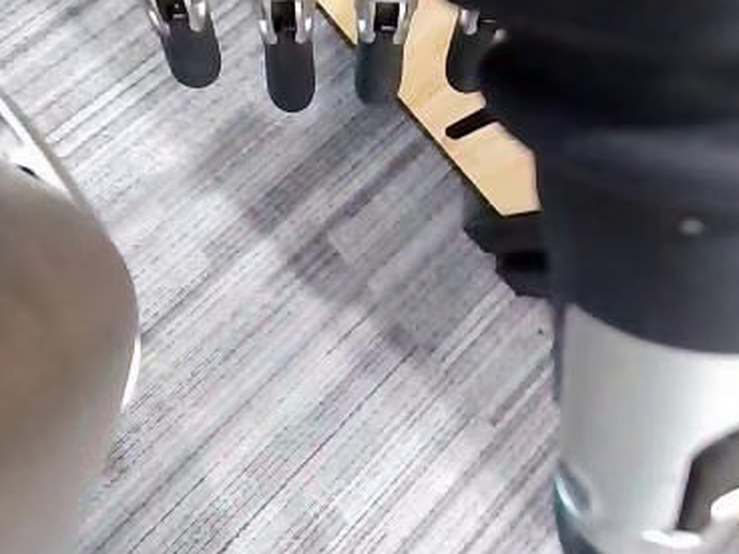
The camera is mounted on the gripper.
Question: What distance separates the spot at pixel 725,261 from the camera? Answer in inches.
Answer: Approx. 2.4 in.

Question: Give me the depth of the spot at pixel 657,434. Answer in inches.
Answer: Approx. 3.1 in.

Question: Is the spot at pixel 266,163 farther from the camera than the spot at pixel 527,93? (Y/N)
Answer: Y.

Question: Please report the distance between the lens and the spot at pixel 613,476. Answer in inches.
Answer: Approx. 3.4 in.

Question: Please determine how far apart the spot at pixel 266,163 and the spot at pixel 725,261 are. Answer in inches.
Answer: Approx. 21.3 in.

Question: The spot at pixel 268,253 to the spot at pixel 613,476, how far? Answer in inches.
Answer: Approx. 19.9 in.

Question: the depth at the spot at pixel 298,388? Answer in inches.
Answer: Approx. 22.7 in.

